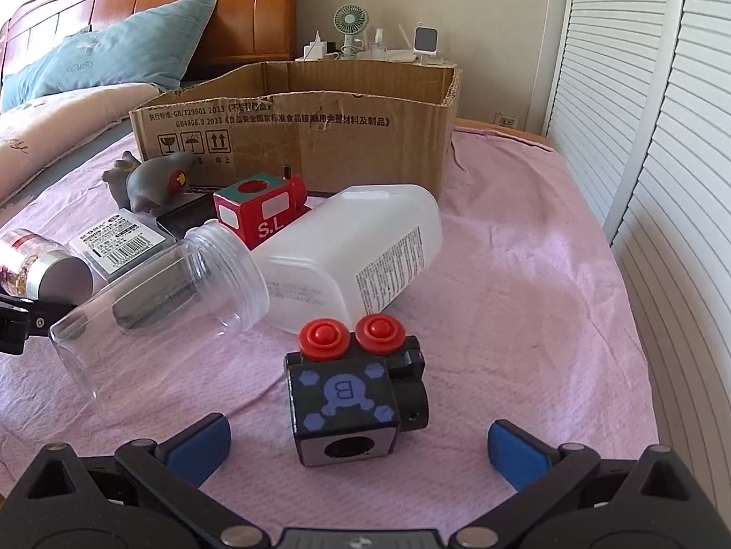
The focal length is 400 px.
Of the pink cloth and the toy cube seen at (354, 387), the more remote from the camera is the pink cloth.
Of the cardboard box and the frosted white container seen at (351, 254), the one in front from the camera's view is the frosted white container.
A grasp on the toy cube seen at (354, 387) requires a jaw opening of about 4.7 cm.
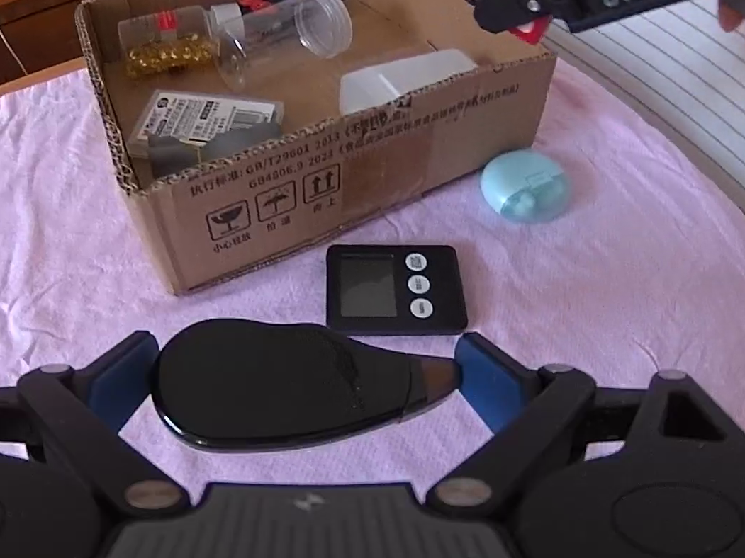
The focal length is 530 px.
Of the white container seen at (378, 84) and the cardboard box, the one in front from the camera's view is the cardboard box.
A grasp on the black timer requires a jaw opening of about 6.8 cm.
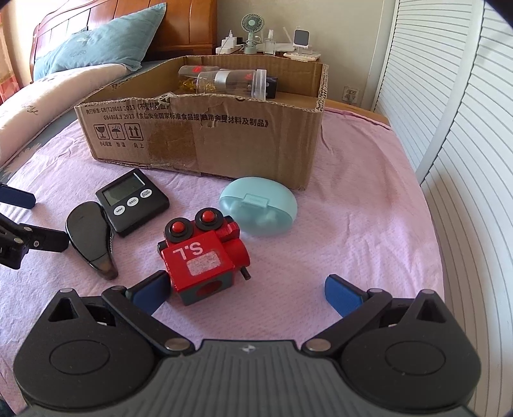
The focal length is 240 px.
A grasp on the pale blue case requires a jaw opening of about 5.8 cm.
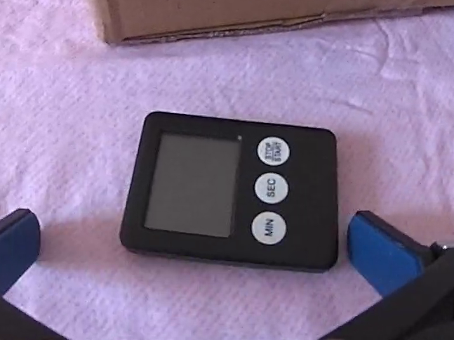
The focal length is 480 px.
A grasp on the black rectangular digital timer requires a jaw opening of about 6.8 cm.
